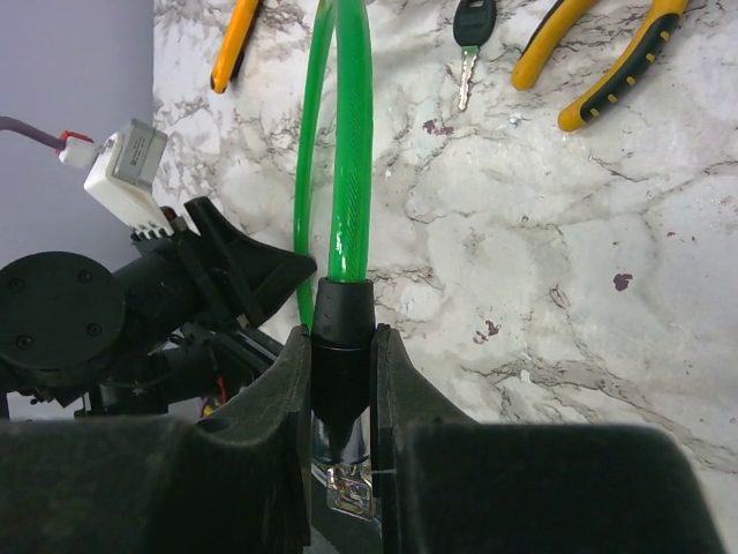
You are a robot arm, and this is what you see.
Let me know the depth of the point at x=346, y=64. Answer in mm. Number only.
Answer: 135
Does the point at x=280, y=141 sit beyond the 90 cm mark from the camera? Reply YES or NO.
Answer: NO
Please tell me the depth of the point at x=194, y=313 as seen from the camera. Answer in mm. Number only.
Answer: 323
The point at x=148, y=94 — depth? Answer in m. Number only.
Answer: 0.676
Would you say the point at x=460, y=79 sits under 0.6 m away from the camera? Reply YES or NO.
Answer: YES
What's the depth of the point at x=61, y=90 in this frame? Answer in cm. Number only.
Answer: 60.7
